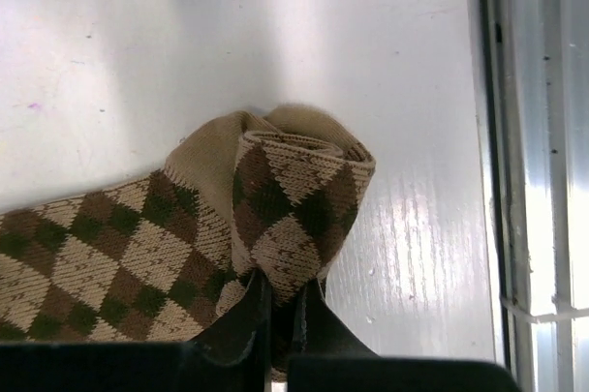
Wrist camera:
<question>Check whether the end effector's approach axis comes within 2 centimeters of the tan sock seen at 290,193.</question>
<answer>no</answer>
<question>How far from the camera would you say the tan sock seen at 290,193 is?</question>
<answer>about 11.7 centimeters</answer>
